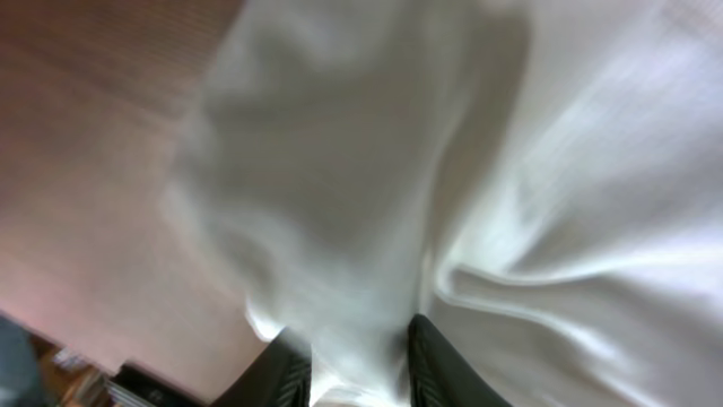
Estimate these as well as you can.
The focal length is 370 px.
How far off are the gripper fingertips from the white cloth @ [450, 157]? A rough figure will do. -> 2 inches
